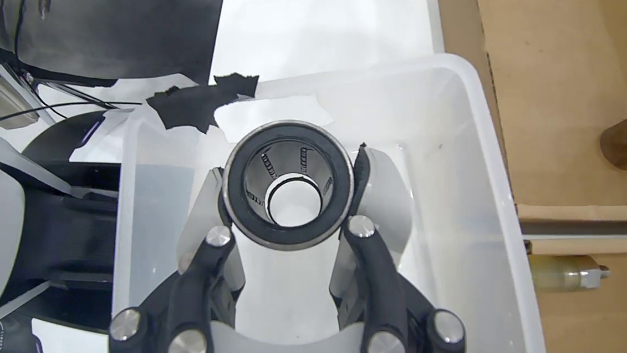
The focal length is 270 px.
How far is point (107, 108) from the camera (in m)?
0.593
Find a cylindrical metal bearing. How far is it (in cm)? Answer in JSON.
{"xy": [286, 134], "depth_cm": 10.8}
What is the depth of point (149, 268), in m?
0.153
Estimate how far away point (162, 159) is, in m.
0.180
